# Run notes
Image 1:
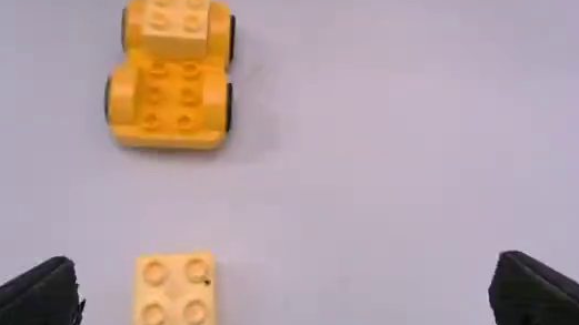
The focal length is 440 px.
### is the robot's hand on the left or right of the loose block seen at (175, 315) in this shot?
Right.

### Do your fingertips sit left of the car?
Nope.

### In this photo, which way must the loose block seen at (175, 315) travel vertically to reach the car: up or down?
Up.

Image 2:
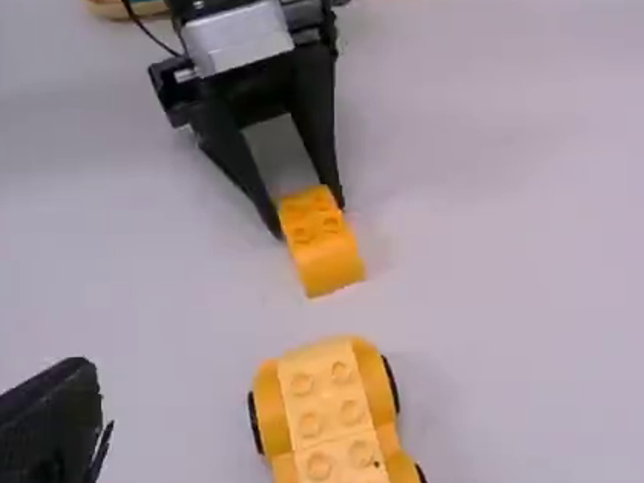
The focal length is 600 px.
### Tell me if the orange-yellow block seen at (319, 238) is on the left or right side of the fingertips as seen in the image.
Left.

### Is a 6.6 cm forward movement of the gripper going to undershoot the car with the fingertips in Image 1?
Yep.

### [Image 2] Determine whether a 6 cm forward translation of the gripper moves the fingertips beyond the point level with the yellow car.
Nope.

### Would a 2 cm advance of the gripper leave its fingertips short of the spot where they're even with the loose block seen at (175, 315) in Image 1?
Yep.

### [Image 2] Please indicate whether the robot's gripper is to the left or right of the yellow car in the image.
Right.

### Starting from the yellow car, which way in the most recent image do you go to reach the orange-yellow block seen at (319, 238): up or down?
Up.

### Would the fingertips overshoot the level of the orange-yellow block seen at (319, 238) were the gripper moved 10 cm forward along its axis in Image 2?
Nope.

